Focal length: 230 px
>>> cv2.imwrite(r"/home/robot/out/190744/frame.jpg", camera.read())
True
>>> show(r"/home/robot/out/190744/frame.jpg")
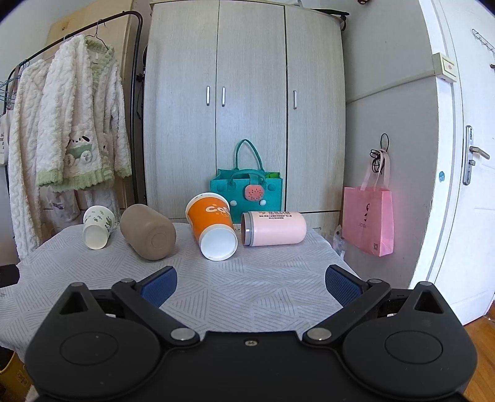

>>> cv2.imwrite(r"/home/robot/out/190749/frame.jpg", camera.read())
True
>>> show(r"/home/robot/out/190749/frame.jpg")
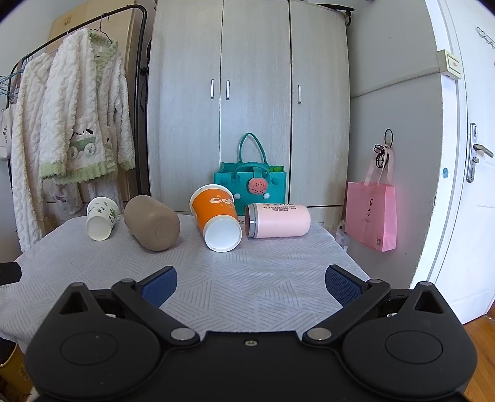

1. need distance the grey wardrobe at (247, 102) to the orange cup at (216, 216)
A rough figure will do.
Around 856 millimeters
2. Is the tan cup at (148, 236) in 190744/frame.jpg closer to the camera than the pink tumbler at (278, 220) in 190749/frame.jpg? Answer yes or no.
Yes
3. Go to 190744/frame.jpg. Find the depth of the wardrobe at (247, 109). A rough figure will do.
Around 1024 millimeters
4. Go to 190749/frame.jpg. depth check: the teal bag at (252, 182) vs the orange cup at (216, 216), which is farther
The teal bag
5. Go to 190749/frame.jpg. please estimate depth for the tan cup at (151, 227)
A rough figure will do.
Around 325 millimeters
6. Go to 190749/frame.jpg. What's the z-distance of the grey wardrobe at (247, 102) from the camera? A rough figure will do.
Around 1008 millimeters
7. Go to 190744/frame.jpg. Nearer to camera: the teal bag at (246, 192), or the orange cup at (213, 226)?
The orange cup
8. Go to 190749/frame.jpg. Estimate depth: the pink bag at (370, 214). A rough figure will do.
Around 885 millimeters
